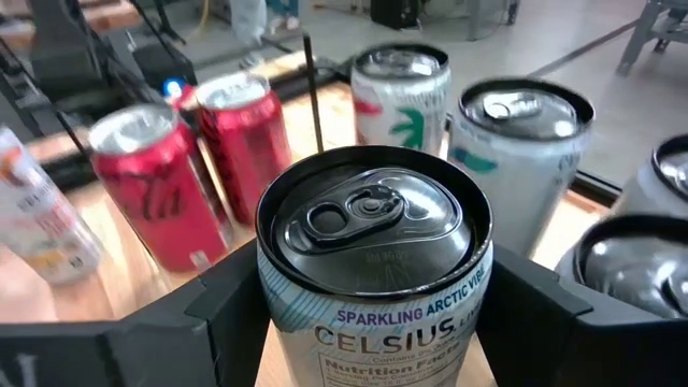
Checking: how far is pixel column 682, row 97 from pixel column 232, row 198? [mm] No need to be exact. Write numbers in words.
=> Two thousand eight hundred forty-three millimetres
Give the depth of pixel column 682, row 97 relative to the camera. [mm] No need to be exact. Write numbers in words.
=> Two thousand eighty-two millimetres
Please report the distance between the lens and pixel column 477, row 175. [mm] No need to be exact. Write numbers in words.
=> One hundred fifty-one millimetres
